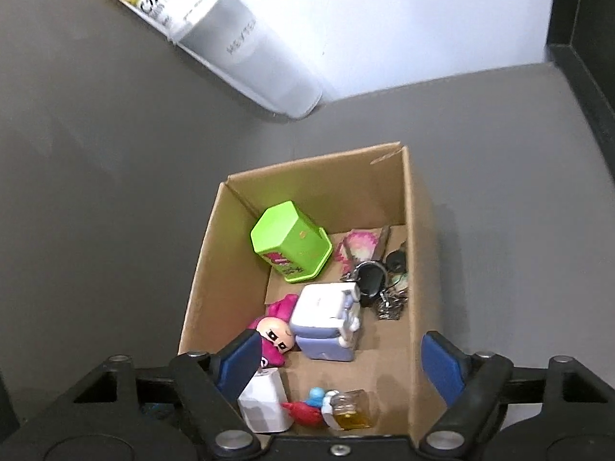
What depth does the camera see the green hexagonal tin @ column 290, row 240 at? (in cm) The depth is 27.7 centimetres.
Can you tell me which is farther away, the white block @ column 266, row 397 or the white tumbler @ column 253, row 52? The white tumbler lies farther out.
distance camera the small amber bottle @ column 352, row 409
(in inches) Roughly 8.4 inches from the viewpoint.
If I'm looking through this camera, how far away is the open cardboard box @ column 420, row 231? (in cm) The camera is 21.2 centimetres from the open cardboard box @ column 420, row 231.
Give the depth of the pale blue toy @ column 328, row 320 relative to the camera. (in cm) Roughly 23.8 centimetres from the viewpoint.
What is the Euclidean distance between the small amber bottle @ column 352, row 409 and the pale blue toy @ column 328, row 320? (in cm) roughly 6.2 centimetres
